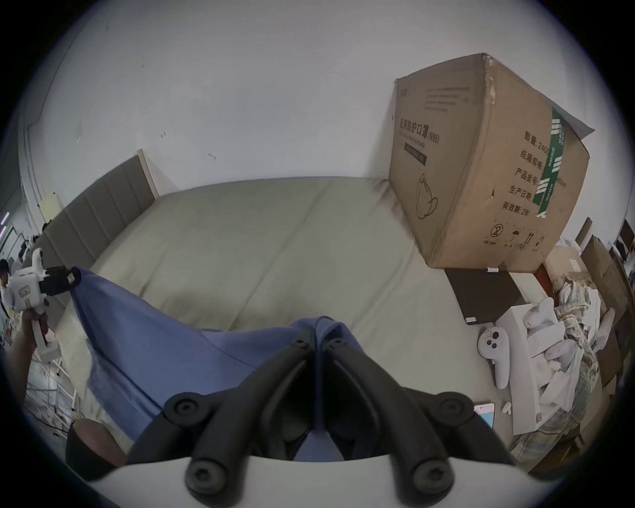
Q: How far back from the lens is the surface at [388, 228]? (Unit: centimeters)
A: 54.9
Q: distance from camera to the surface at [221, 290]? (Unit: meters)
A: 0.398
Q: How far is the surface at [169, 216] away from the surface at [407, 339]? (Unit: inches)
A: 40.6
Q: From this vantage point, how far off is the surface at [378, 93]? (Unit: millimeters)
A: 593
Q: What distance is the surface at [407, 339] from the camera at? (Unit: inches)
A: 11.9
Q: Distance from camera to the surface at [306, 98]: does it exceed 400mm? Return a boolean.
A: True
